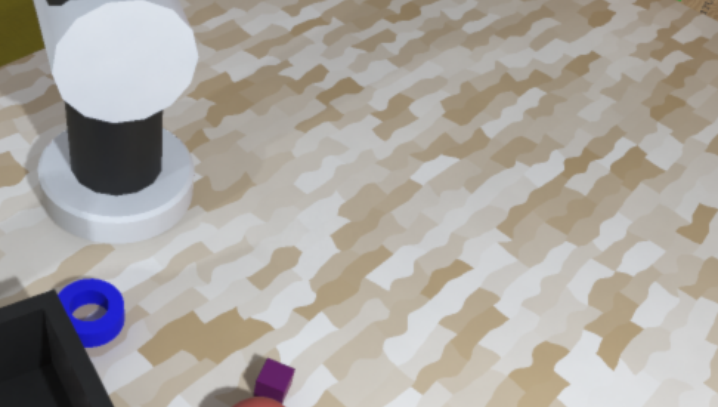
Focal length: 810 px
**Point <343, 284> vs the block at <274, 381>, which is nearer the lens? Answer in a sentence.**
It's the block at <274, 381>.

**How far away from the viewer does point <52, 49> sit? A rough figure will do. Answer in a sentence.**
It's about 565 mm away.

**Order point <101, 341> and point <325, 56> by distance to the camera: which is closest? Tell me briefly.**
Should be point <101, 341>.

